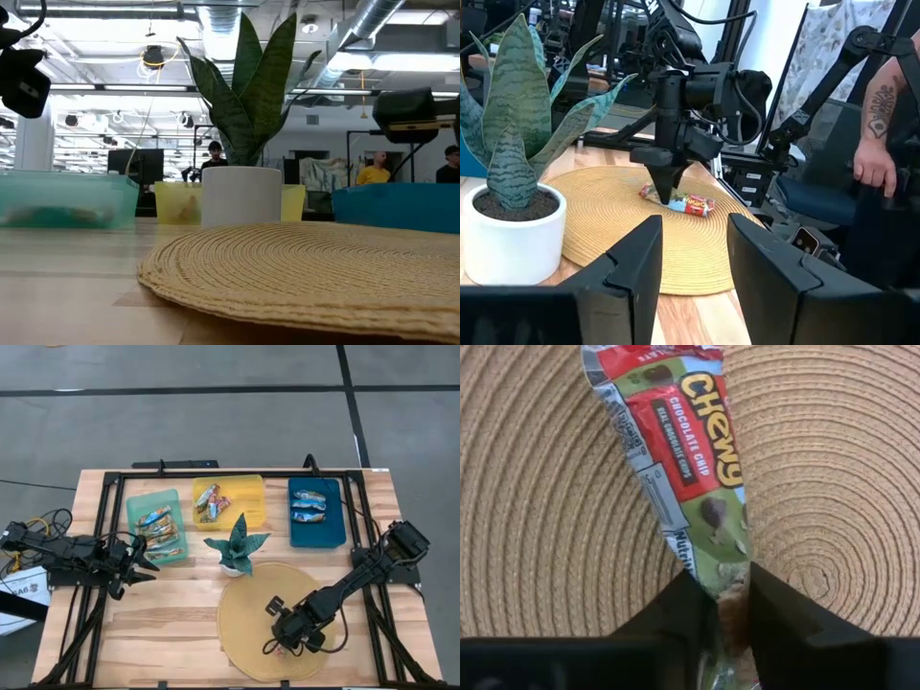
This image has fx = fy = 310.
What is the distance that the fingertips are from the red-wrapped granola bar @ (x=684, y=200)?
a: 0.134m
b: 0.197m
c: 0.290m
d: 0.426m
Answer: d
